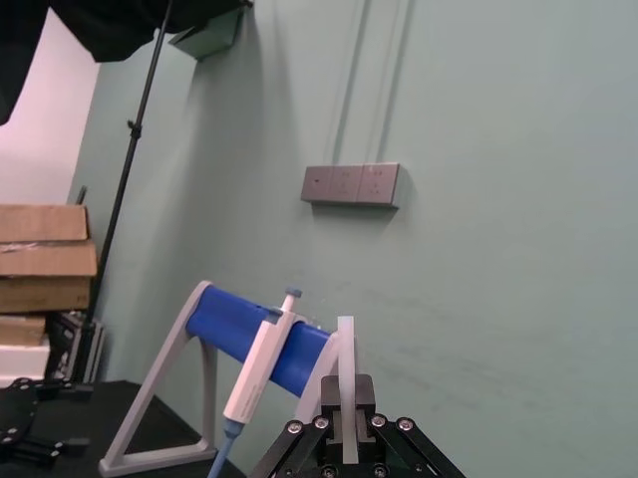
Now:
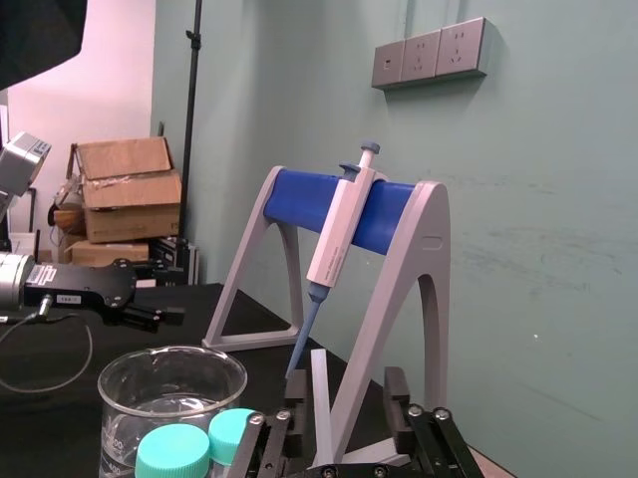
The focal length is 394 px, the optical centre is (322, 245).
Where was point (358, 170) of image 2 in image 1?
[280, 314]
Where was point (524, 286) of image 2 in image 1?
[426, 402]
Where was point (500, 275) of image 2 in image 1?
[406, 389]
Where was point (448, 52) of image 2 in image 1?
[368, 184]
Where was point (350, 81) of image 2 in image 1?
[281, 189]
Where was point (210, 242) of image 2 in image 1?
[120, 321]
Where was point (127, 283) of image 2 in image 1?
[26, 410]
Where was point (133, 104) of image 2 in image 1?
[54, 164]
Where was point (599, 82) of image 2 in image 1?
[483, 232]
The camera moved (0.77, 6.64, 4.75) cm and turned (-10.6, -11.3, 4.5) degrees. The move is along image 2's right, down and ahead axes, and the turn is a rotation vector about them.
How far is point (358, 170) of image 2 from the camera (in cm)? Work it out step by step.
Same point in image 1: (280, 314)
Lens distortion: small
Without the rotation = (280, 314) rotated by (10.6, 11.3, -4.5) degrees = (361, 240)
Disparity in y = 240 - 170 = 70 px
Pixels from centre = 240 - 245 = -5 px
Depth = (focal length * move down - pixels from centre * move ahead) / disparity = (394 * 6.64 - (-5) * 4.75) / 70 = (2616.16 - (-23.75)) / 70 = 2639.91 / 70 = 37.7 cm
